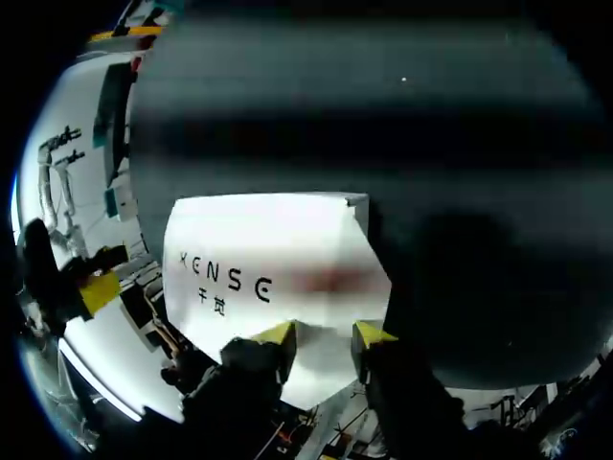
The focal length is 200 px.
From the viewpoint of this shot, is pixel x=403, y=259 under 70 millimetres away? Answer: No.
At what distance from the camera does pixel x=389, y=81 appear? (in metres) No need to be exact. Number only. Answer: 0.09
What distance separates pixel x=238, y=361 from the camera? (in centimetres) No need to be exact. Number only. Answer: 7
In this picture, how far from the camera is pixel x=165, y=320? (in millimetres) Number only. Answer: 1207
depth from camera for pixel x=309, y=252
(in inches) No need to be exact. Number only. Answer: 4
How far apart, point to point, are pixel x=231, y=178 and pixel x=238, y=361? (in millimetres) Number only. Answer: 177
